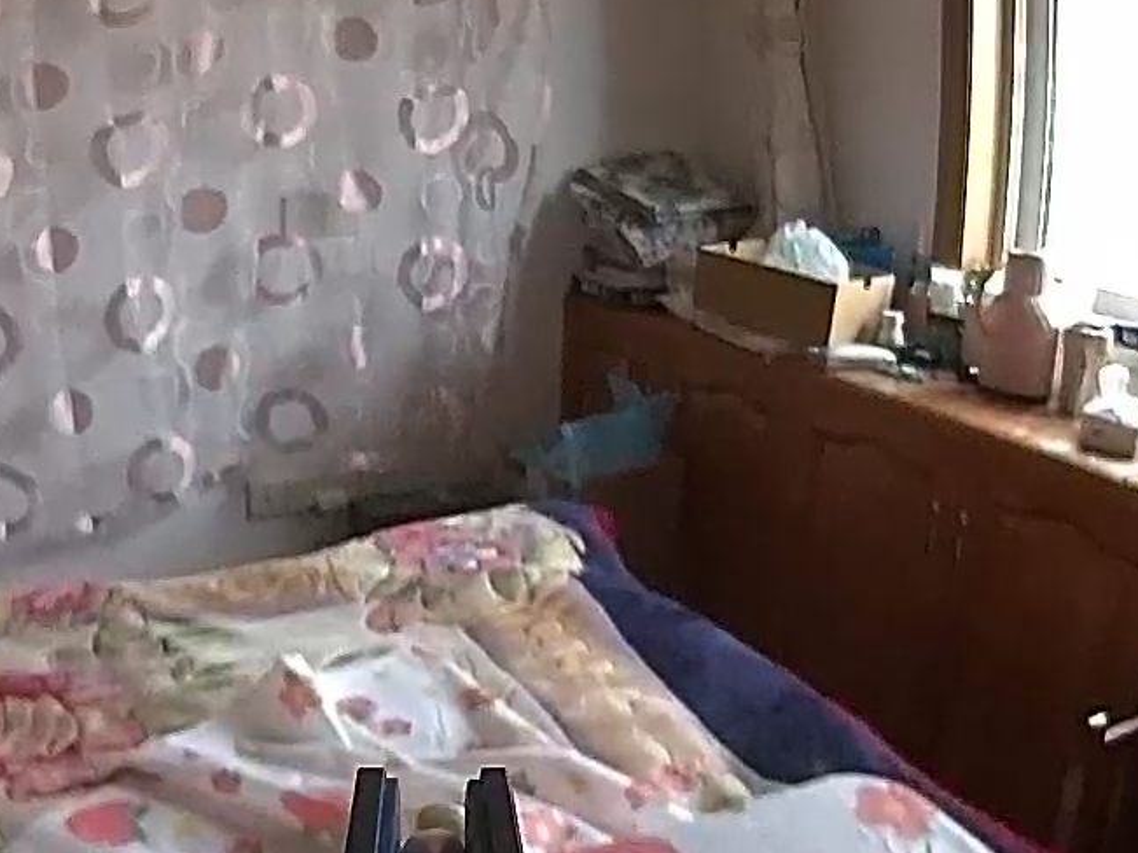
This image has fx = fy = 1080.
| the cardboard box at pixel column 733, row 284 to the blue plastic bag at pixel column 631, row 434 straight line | 352 millimeters |
